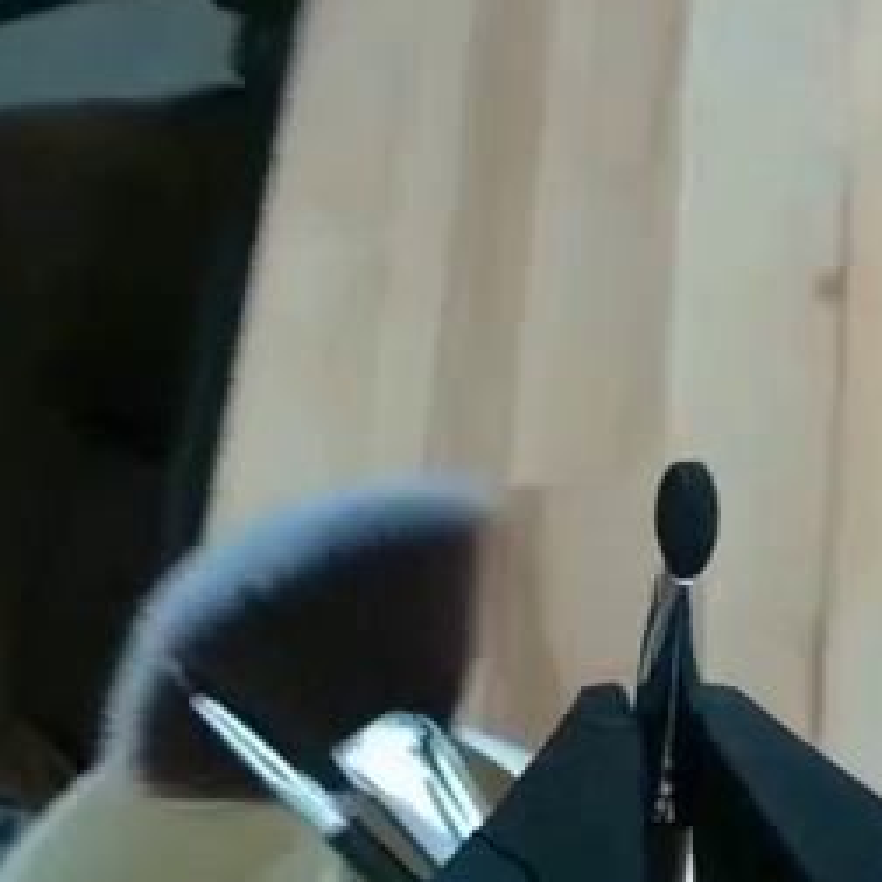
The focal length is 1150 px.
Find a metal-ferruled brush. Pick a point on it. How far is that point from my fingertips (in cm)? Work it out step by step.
Where the fingertips would meet: at (684, 746), depth ~ 10.9 cm
Metal-ferruled brush: at (306, 624), depth ~ 17.2 cm
Forward = object depth - fingertip depth = 17.2 - 10.9 = 6.3 cm
Right of the fingertips ~ -5.1 cm
Down from the fingertips ~ -0.7 cm
Total distance = sqrt(forward**2 + right**2 + down**2) = sqrt(6.3**2 + (-5.1)**2 + (-0.7)**2) = 8.1 cm
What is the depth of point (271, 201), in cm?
37.1
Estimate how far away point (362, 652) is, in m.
0.17
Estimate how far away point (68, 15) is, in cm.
184.8
